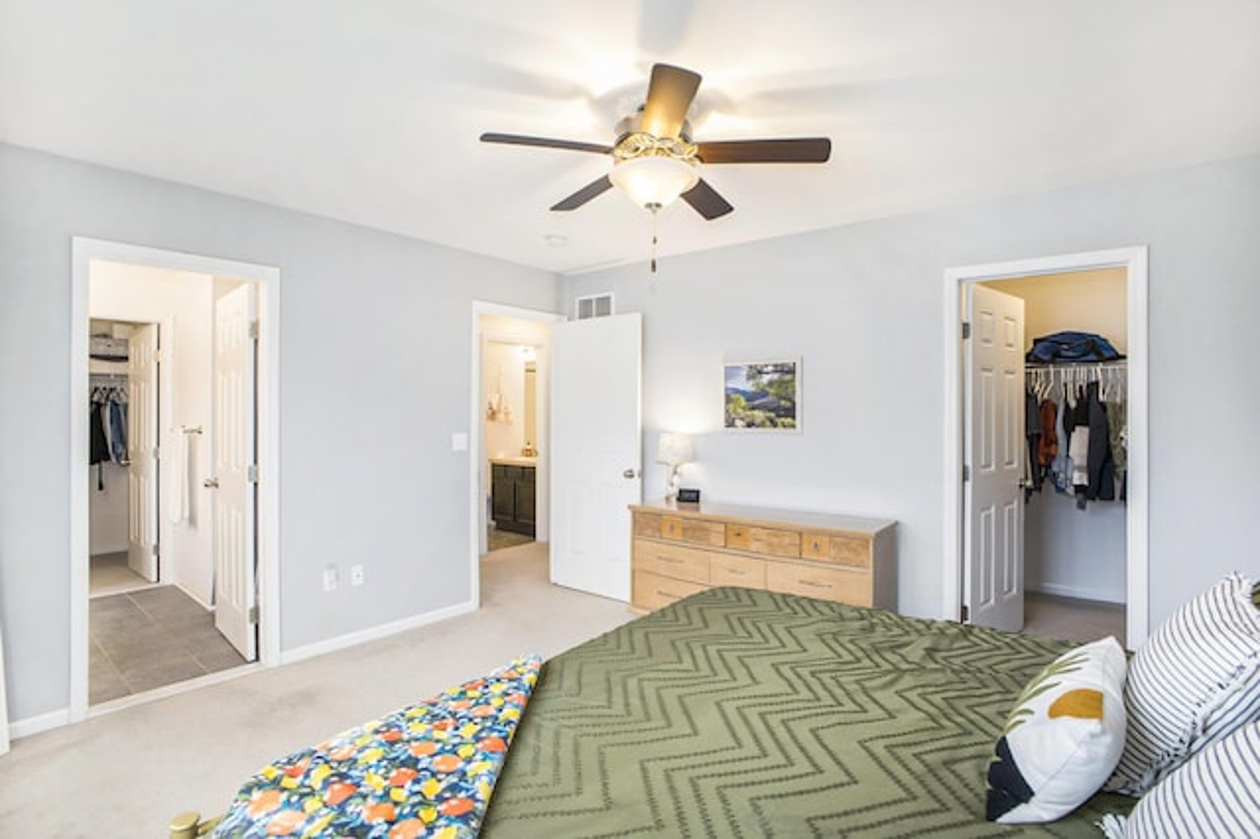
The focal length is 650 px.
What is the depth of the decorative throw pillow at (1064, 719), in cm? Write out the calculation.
Opposite edges: (1108, 636), (1028, 824)
Actual size ~ 35.0 cm
Size in pixels = sqrt((1108 - 1028)**2 + (824 - 636)**2) = 204 px
Distance from the camera = focal length * actual size / size in pixels = 650 * 35.0 / 204 = 111.5 cm
